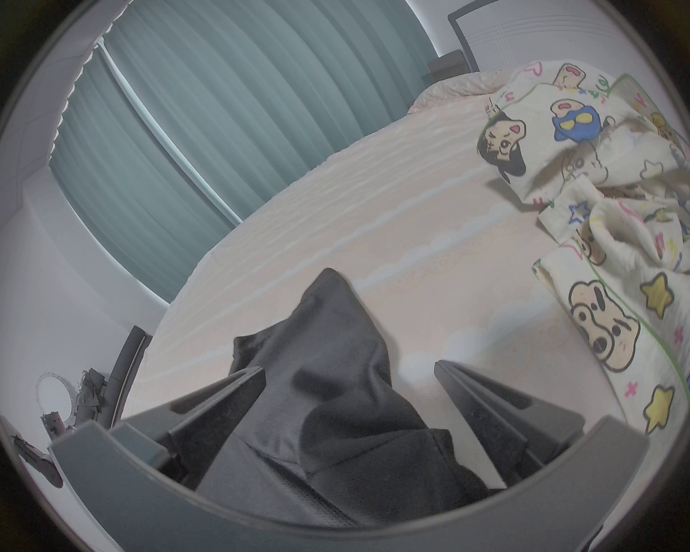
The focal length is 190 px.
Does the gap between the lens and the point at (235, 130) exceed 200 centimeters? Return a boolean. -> false
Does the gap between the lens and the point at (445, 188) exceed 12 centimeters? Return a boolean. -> true
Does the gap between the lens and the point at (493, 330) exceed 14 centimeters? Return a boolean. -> false
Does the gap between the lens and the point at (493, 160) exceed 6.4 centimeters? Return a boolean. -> true
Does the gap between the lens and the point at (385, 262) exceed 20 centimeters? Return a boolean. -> false
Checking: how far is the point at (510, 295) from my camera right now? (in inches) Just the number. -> 3.3
